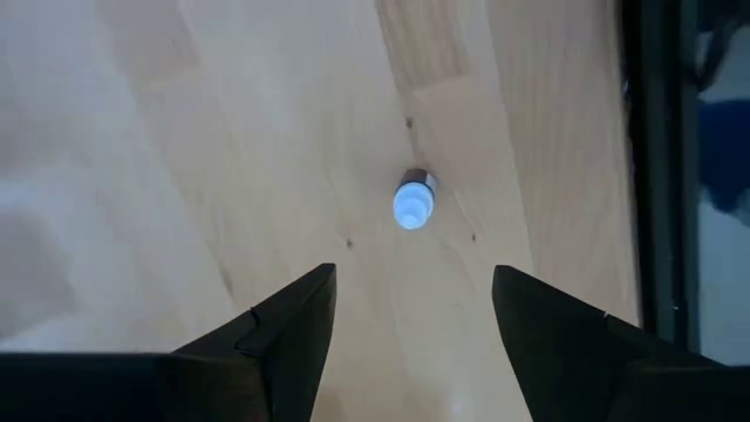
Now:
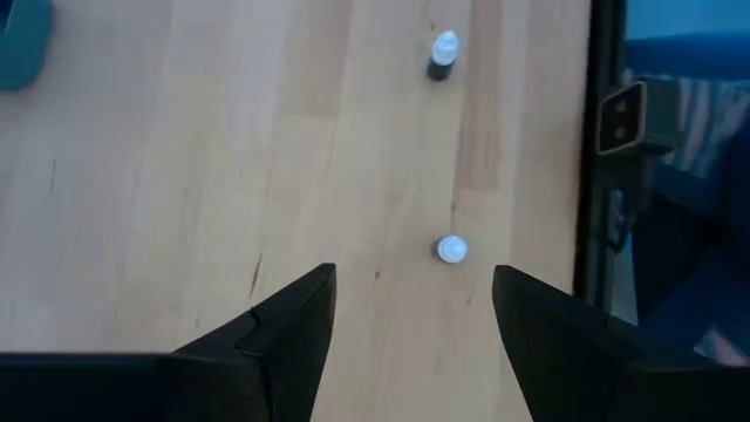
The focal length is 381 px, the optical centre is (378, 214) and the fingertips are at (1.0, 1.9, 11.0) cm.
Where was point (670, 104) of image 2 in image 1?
out of view
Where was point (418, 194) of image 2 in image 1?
[352, 123]
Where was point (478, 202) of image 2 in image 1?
[442, 99]
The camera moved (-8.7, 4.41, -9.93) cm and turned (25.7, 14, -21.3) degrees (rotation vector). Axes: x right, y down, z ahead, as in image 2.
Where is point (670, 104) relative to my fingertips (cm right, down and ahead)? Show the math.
In image 1: out of view, so can't triangulate
Estimated depth ≈ 23.7 cm
Right of the camera ≈ 18.5 cm
Down from the camera ≈ -6.9 cm
From the fingertips = (right, down, depth) - fingertips = (18.5, -6.9, 23.7) - (1.0, 1.9, 11.0) = (17.5, -8.8, 12.7) cm
Would the fingertips close on that exact spot? no
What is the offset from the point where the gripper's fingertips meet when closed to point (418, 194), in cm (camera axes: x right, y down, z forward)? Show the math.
In image 1: (352, 123)
Lens distortion: small
Corrected for the turn = (352, 123) rotated by (-25.7, -14, 21.3) degrees = (261, 272)
Disparity in x = 261 - 418 = -157 px
Pixels from centre = 261 - 378 = -117 px
Depth = (focal length * move right - pixels from centre * move ahead) / disparity = (381 * (-8.7) - (-117) * (-9.93)) / (-157) = (-3314.7 - 1161.81) / (-157) = -4476.51 / (-157) = 28.5 cm
Right of the camera = (x - centre x) * depth / focal length = (418 - 378) * 28.5 / 381 = 3.0 cm
Down from the camera = (y - centre y) * depth / focal length = (194 - 214) * 28.5 / 381 = -1.5 cm
From the fingertips = (right, down, depth) - fingertips = (3.0, -1.5, 28.5) - (1.0, 1.9, 11.0) = (2.0, -3.4, 17.5) cm
Would the fingertips close on that exact spot? no
